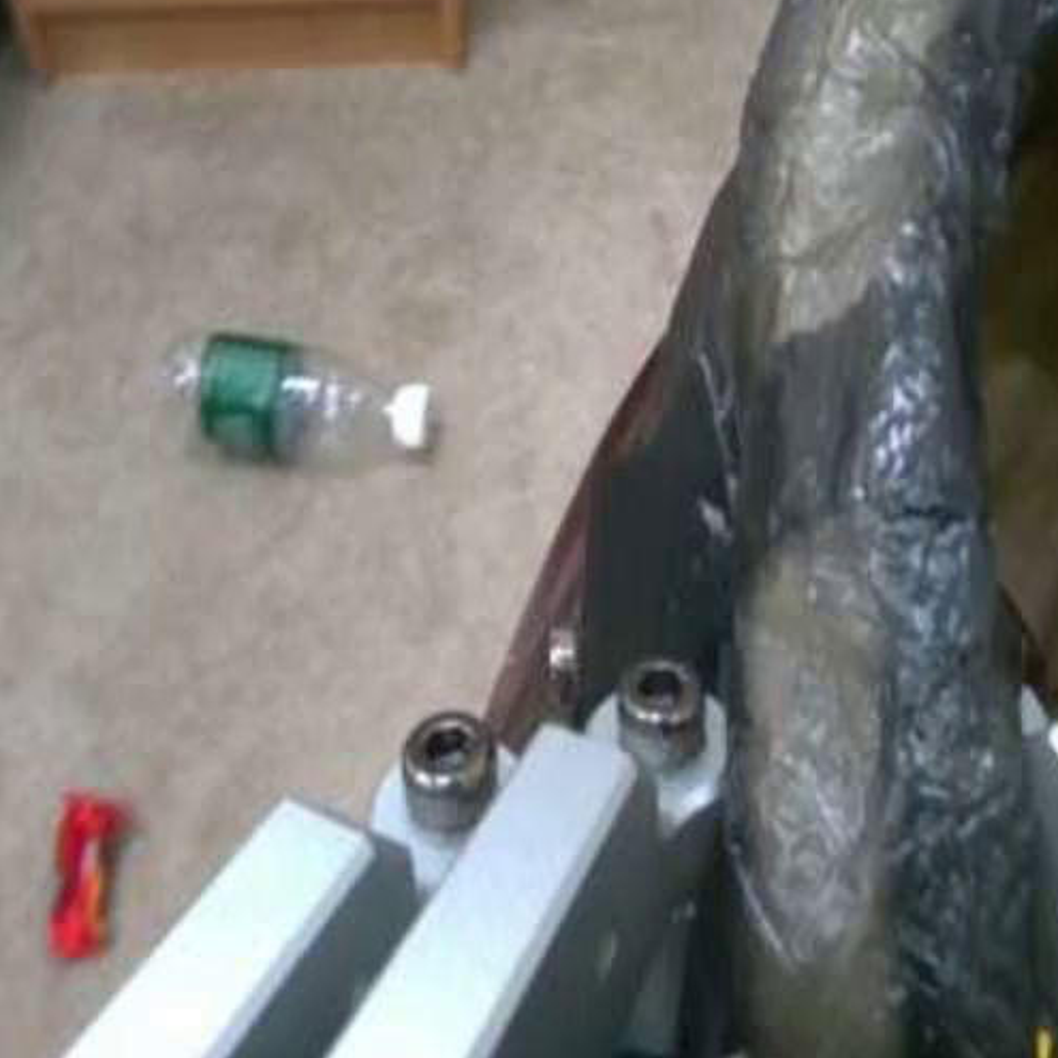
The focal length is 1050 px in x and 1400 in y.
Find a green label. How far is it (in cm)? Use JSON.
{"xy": [244, 398], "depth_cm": 66.4}
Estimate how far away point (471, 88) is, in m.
0.93
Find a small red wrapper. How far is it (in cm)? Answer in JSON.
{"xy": [84, 875], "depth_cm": 53.1}
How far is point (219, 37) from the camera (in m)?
0.94
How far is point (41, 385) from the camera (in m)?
0.74
